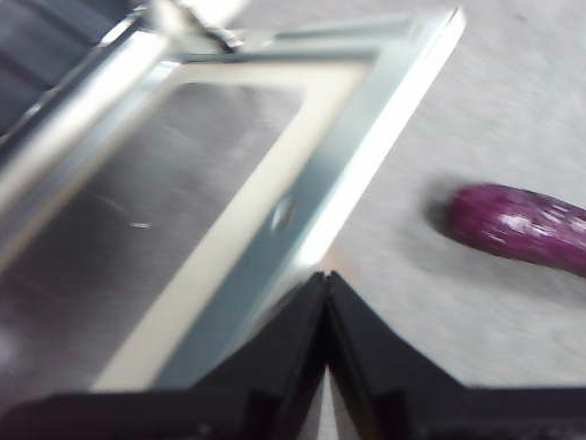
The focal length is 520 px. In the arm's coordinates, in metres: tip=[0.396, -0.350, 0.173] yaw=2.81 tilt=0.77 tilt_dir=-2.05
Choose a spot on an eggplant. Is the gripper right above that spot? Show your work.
Eggplant: at (504, 221)
Where the gripper would land: (283, 363)
Offset right in the picture: about 0.115 m
Offset up in the picture: about 0.071 m
Picture right, in the arm's axes = (cos(yaw), sin(yaw)) = (cos(2.81), sin(2.81)) = (-0.946, 0.326)
Picture up, in the arm's axes = (-sin(yaw), cos(yaw)) = (-0.326, -0.946)
Move = offset right * picture right + offset up * picture up = 0.115 * (-0.946, 0.326) + 0.071 * (-0.326, -0.946) = (-0.132, -0.030) m
Goal = tip + move = (0.396, -0.350) + (-0.132, -0.030) = (0.264, -0.380) m
Distance to move = sqrt((-0.132)^2 + (-0.030)^2) = 0.135 m
Lined up (within 0.02 m)? 0.135 >= 0.02, so no
